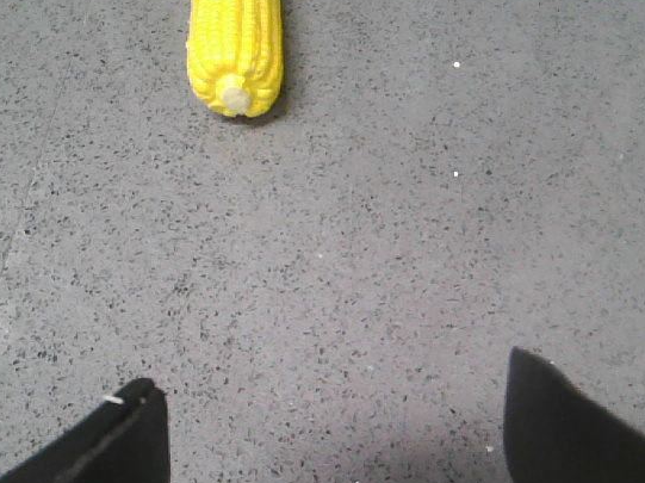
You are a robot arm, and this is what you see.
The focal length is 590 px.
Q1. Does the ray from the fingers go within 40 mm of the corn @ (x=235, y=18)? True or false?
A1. false

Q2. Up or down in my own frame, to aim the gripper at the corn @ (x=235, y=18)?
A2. up

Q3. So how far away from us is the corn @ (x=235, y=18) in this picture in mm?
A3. 301

